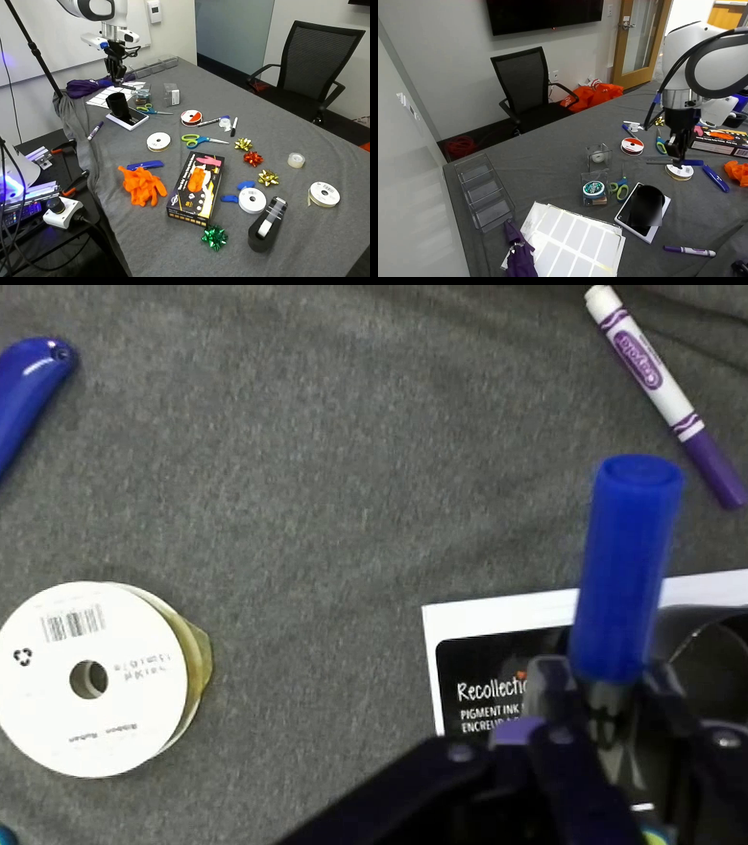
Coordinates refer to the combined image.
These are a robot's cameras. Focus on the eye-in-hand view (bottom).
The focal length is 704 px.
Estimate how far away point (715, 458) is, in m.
0.373
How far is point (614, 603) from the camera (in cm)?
15.2
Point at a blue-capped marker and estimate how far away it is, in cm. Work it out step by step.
Location: (624, 570)
Endpoints: (604, 682), (643, 455)
Size in pixels = √((643 − 604)² + (682 − 455)²) = 230 px
Actual size ≈ 5.1 cm
Depth = focal length × actual size / size in pixels = 704 × 5.1 / 230 = 15.6 cm
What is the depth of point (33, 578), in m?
0.372
